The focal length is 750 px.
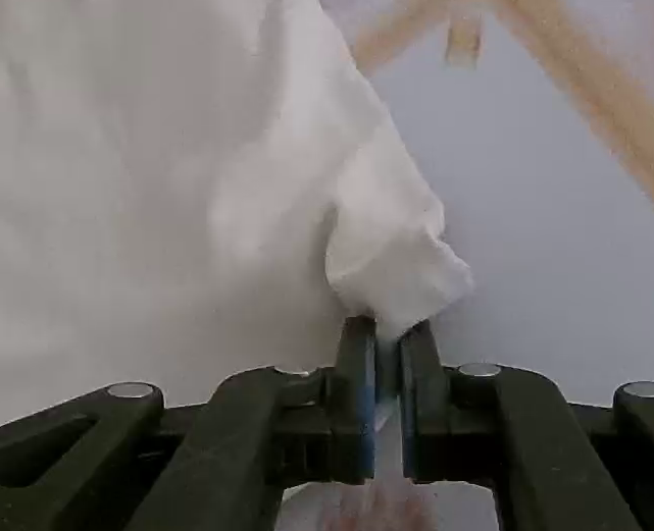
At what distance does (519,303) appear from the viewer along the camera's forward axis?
0.178 m

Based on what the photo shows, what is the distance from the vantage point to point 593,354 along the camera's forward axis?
0.537ft

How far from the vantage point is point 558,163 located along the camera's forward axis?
0.605 ft

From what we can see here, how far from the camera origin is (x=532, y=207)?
0.605ft

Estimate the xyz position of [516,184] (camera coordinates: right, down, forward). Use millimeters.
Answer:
(48, -20, 188)

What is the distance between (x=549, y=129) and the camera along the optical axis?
189 mm

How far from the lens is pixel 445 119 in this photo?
0.208 metres

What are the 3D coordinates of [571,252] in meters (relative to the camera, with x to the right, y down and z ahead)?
(0.058, -0.002, 0.175)

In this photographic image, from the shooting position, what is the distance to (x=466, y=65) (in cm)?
21.0

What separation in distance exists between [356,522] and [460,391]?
0.093 metres

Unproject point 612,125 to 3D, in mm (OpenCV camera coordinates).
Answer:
(72, -34, 180)

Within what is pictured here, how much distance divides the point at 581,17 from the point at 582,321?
87 millimetres

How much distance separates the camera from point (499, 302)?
0.180 metres

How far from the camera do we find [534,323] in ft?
0.570
